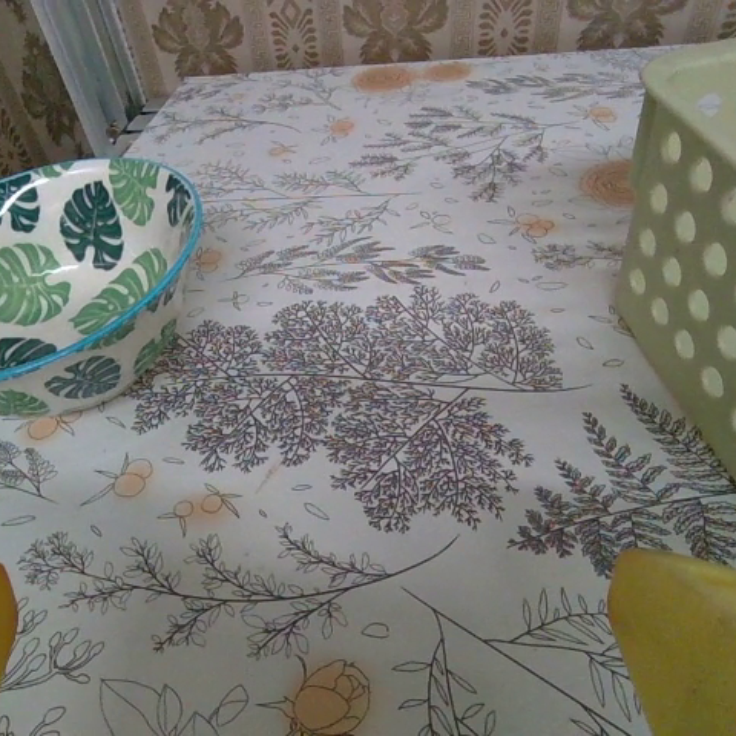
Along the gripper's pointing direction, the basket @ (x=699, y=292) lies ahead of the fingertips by 0.081 m.
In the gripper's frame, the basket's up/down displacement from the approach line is 0.022 m up.
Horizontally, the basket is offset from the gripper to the right.
